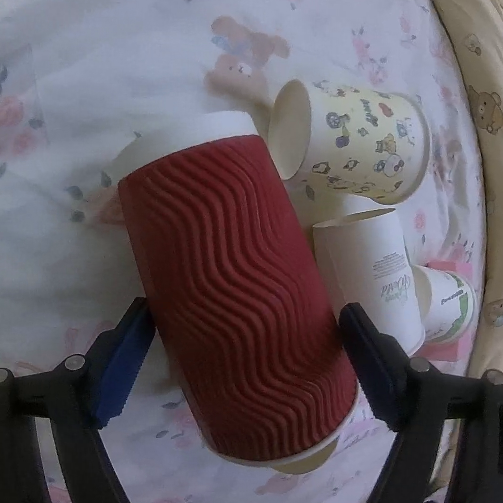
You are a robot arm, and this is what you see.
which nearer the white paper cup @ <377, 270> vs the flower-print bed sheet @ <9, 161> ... the flower-print bed sheet
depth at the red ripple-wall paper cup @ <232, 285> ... 3 inches
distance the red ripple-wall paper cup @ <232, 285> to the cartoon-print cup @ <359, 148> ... 3 inches
